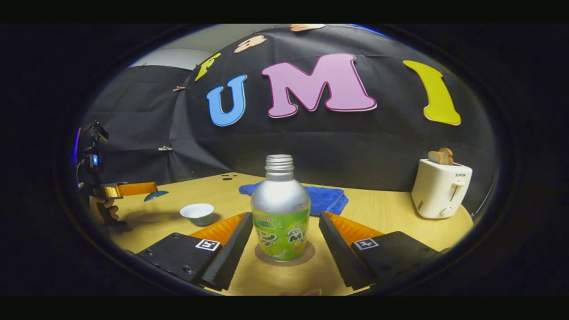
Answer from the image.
Query: Let me know the depth of the white teacup located at (x=198, y=213). I need it in cm.
Result: Roughly 25.9 centimetres
Query: From the camera, how far is the wooden table located at (x=382, y=218), in cm?
Result: Roughly 25.0 centimetres
Query: What's farther from the viewpoint: the round coaster located at (x=285, y=263) or the blue towel located at (x=320, y=198)?
Result: The blue towel
